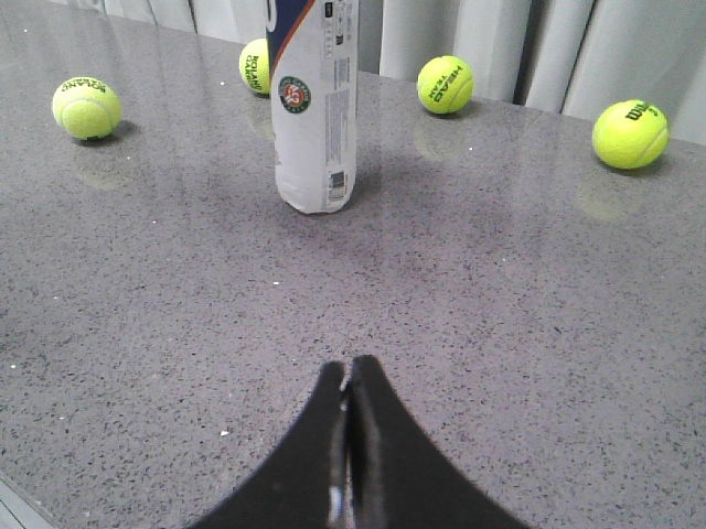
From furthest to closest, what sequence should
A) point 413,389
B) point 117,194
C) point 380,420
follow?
point 117,194
point 413,389
point 380,420

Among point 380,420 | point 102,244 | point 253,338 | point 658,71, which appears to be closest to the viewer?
point 380,420

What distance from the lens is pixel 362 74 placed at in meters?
0.77

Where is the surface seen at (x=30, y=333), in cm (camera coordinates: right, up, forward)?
(-22.9, -5.9, 39.4)

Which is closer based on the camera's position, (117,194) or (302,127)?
(302,127)

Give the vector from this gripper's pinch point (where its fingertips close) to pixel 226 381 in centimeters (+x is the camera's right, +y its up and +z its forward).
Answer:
(-8.3, -5.3, 24.1)

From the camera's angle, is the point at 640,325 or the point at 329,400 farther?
the point at 640,325

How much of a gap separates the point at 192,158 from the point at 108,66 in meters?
0.33

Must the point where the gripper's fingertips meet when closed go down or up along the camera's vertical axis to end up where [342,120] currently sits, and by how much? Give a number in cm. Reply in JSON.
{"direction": "up", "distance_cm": 14.0}

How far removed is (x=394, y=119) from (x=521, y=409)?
41.2cm

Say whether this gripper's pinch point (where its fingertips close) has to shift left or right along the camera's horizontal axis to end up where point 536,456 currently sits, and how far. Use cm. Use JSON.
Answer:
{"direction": "right", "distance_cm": 10.4}

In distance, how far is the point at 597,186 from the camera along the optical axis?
533 millimetres

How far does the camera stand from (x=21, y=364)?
372mm

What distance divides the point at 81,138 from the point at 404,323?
440mm

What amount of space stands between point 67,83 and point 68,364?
0.36 m

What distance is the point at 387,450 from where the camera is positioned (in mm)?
78

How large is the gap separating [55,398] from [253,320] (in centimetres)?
13.4

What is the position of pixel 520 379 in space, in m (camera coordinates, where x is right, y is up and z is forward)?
(0.111, -0.083, 0.354)

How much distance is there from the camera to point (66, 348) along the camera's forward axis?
1.252 feet

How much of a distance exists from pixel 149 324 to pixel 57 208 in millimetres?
199

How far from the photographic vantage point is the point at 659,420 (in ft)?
1.08

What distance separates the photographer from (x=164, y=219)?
0.50 metres

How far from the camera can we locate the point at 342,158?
470 mm

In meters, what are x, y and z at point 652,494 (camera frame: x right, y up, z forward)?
(0.163, -0.130, 0.294)

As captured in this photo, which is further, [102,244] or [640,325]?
[102,244]

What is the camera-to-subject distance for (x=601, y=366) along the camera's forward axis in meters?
0.36

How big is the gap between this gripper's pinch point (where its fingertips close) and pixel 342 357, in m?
0.26
